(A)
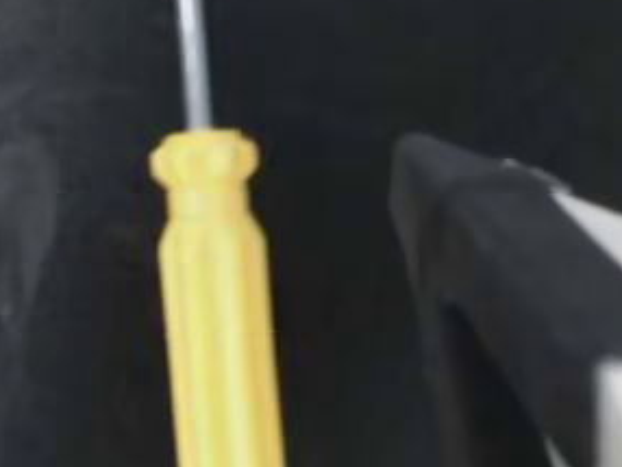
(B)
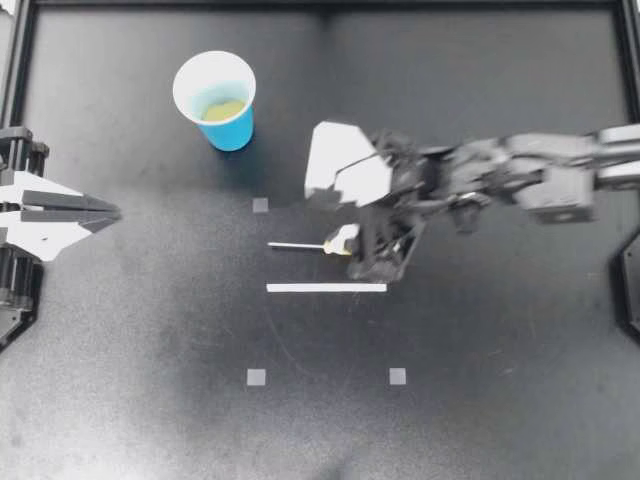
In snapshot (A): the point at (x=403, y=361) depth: 26 cm
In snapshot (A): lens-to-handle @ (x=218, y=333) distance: 23 cm
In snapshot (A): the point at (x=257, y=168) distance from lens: 25 cm
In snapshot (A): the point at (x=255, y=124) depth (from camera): 25 cm
